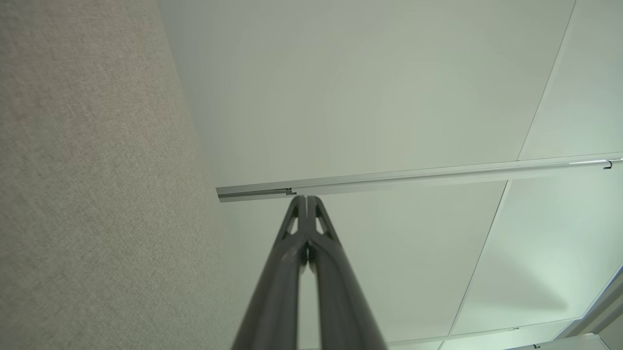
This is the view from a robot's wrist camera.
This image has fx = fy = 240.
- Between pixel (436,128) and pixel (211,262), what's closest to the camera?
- Pixel (211,262).
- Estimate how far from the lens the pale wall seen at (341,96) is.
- About 23.3 in.
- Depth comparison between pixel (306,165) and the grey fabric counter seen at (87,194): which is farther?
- Pixel (306,165).
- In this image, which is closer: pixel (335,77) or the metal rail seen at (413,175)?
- Pixel (335,77).
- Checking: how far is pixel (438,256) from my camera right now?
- About 33.8 in.
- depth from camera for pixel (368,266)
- About 34.3 in.
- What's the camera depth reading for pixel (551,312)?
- About 42.8 in.
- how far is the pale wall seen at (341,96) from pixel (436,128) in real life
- About 10.6 in.
